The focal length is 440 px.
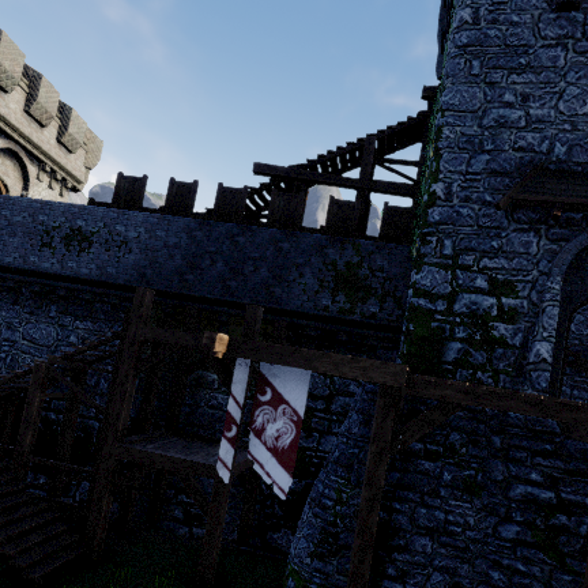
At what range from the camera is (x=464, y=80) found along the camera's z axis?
12015mm

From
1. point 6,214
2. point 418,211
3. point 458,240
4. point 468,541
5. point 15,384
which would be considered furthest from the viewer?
point 6,214

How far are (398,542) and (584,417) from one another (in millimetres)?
4822

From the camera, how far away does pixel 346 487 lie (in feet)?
31.2

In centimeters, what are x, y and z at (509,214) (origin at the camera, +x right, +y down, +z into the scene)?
(550, -197, 1093)

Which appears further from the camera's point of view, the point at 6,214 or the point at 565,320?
the point at 6,214

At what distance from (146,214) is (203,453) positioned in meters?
8.44

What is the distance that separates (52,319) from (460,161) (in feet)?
47.4

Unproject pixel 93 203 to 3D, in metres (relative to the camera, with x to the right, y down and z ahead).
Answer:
(-7.40, -3.26, 17.31)

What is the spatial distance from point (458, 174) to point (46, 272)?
13793 millimetres

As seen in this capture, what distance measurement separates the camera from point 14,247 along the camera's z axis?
1646cm

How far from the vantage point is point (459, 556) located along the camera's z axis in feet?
28.7

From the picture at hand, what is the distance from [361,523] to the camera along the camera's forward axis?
7.67 metres

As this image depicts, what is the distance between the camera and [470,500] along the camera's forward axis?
9209 millimetres

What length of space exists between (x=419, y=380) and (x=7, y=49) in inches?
817

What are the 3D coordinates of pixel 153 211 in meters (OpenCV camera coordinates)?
(-5.05, -2.90, 16.75)

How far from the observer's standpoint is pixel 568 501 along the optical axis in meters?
8.66

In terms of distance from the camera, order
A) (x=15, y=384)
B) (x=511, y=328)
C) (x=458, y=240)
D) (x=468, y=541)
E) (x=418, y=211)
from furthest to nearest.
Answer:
(x=15, y=384)
(x=418, y=211)
(x=458, y=240)
(x=511, y=328)
(x=468, y=541)

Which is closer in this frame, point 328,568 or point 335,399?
point 328,568

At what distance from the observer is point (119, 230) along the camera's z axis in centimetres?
1575

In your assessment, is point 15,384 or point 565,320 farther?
point 15,384

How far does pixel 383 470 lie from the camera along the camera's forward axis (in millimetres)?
7818

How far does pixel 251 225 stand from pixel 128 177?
5163 mm
